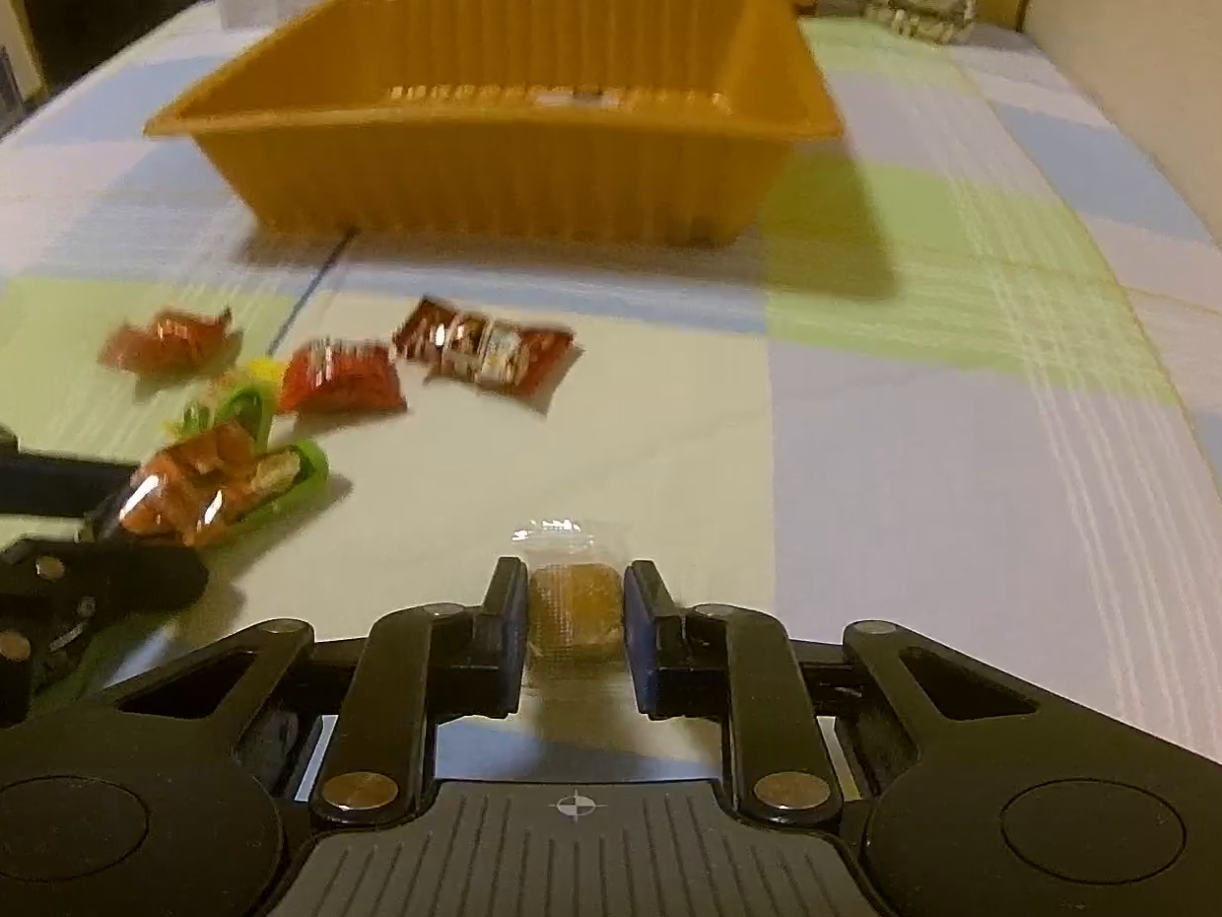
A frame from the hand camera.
how long is the thing, the brown candy at [508, 357]
(Unit: cm)
=> 5.2 centimetres
Tell me the width of the brown candy at [508, 357] in the real world. (Unit: cm)
=> 2.0 centimetres
How far off is the orange plastic tray at [568, 107] from whoever took this picture? (Unit: cm)
=> 23.1 centimetres
Give me the range from the camera to the brown candy at [508, 357]. (Unit: cm)
=> 22.1 centimetres
